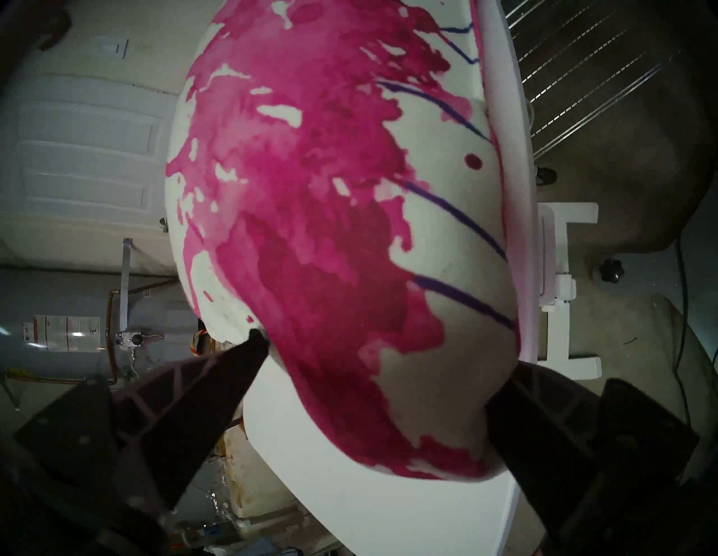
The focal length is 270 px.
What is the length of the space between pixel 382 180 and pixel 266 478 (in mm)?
1681

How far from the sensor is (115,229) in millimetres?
1218

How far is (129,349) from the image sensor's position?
1.247m

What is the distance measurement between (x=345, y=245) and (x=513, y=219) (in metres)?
0.141

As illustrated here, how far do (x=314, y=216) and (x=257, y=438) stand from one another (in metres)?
0.490

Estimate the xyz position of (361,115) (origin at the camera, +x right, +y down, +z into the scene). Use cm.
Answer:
(0.1, -4.3, 7.0)

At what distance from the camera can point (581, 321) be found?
69.1 centimetres

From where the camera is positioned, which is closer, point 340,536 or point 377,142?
point 377,142

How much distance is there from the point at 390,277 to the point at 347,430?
4.6 centimetres

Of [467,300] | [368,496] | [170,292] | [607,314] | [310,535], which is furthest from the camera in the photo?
[170,292]

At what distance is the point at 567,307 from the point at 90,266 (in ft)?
7.393

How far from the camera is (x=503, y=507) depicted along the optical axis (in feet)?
0.477

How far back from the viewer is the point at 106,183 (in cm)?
98.8

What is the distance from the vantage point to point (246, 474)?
121.8 centimetres

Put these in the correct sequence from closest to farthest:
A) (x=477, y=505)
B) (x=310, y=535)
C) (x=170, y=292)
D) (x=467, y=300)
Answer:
1. (x=467, y=300)
2. (x=477, y=505)
3. (x=310, y=535)
4. (x=170, y=292)

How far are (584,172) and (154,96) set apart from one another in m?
1.367

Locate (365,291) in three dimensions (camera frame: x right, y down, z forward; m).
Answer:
(0.002, 0.004, 0.068)

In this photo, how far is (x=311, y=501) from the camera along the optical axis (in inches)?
11.88

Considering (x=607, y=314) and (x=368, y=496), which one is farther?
(x=607, y=314)

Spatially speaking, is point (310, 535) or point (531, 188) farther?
point (310, 535)

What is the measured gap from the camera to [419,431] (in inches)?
2.59

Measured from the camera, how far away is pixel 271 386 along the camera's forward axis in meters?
0.399

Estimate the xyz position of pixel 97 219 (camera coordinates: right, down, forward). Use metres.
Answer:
(-1.269, -0.279, 1.122)
